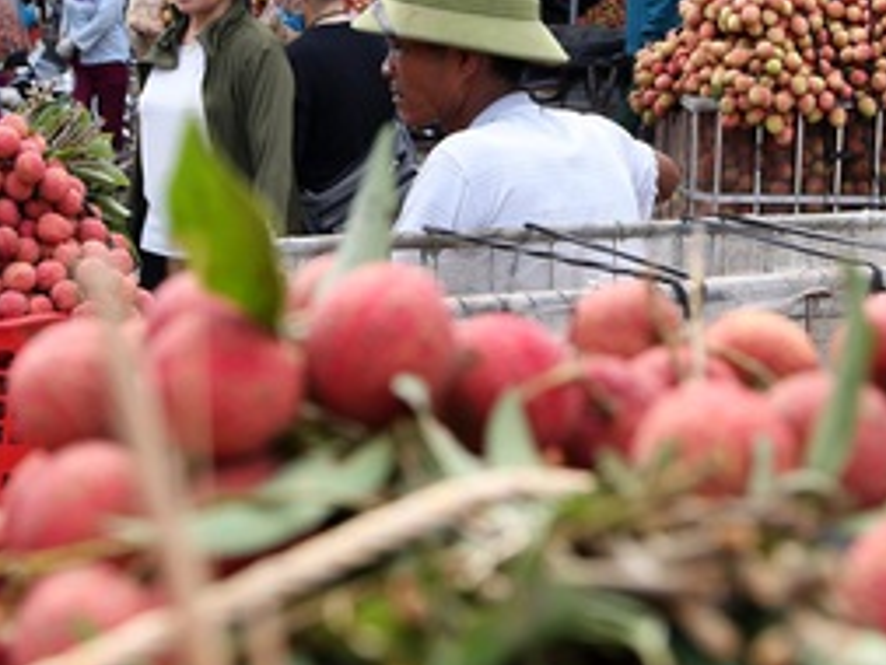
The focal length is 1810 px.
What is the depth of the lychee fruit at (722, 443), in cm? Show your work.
Opposite edges: (630, 442), (795, 442)
Real size ≈ 3.6 cm
Size in pixels = 795 - 630 = 165 px
Depth = focal length * real size / size in pixels = 1810 * 3.6 / 165 = 39.5 cm
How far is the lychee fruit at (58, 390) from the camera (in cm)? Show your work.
Opposite edges: (59, 321), (58, 448)
Real size ≈ 3.2 cm
Size in pixels = sqrt((59 - 58)^2 + (448 - 321)^2) = 127 px
Depth = focal length * real size / size in pixels = 1810 * 3.2 / 127 = 45.6 cm
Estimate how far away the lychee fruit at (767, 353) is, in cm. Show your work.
Opposite edges: (702, 348), (816, 348)
Real size ≈ 3.2 cm
Size in pixels = 816 - 702 = 114 px
Depth = focal length * real size / size in pixels = 1810 * 3.2 / 114 = 50.8 cm
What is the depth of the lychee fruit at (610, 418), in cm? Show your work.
Opposite edges: (591, 355), (591, 466)
Real size ≈ 2.7 cm
Size in pixels = 466 - 355 = 111 px
Depth = focal length * real size / size in pixels = 1810 * 2.7 / 111 = 44.0 cm
